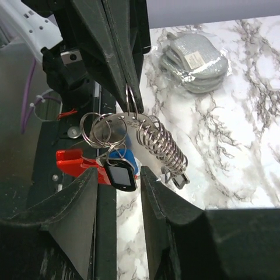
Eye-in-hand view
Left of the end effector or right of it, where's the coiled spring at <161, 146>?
Easy: right.
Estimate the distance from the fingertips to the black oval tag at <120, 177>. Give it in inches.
Approximately 0.2 in.
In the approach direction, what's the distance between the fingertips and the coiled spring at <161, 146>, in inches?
That'd be 0.6 in.
